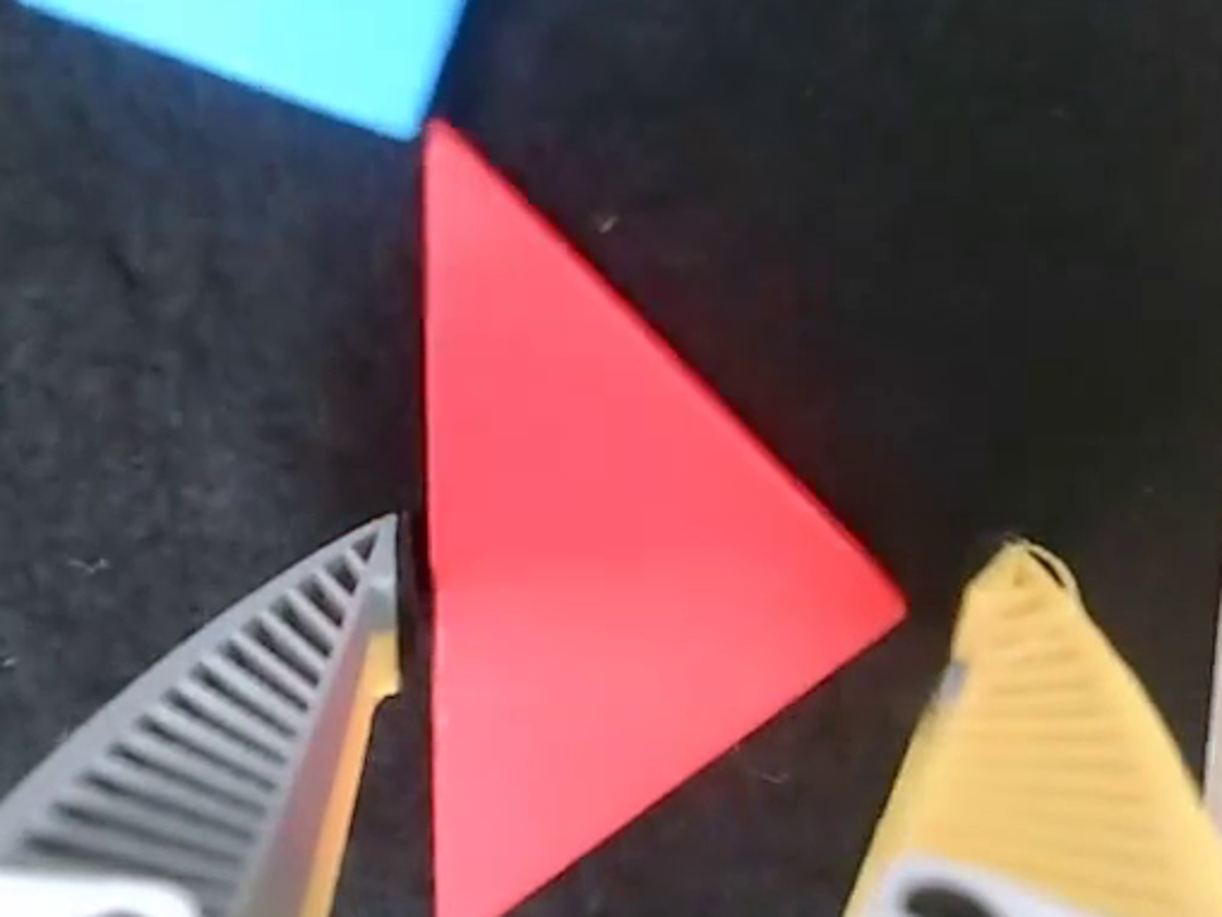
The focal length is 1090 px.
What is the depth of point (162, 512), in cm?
11.2
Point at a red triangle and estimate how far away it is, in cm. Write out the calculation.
Location: (647, 589)
Edge pixels: (431, 535), (839, 527)
Size in pixels = sqrt((839 - 431)^2 + (535 - 527)^2) = 408 px
Physical size: about 4.1 cm
Depth = focal length * physical size / size in pixels = 1090 * 4.1 / 408 = 11.0 cm
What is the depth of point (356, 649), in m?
0.103
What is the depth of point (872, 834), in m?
0.127
